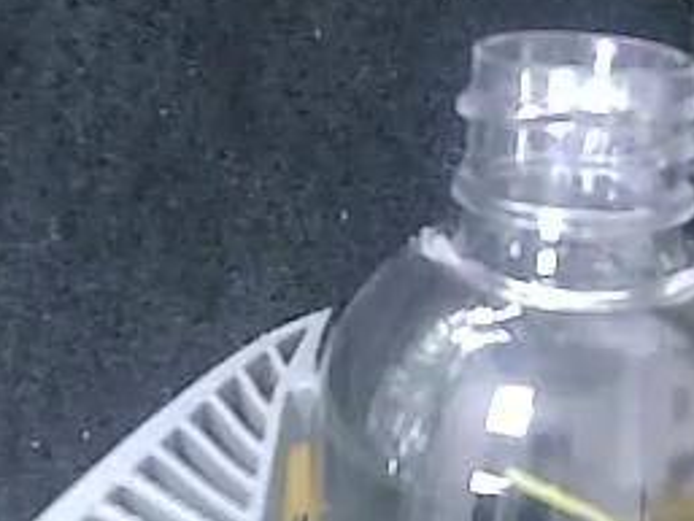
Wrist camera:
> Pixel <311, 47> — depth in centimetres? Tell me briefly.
Pixel <311, 47> is at a depth of 15.4 cm.
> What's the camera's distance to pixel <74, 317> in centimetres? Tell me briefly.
The estimated depth of pixel <74, 317> from the camera is 16.0 cm.
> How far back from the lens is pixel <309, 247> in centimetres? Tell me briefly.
Relative to the camera, pixel <309, 247> sits at a depth of 15.4 cm.
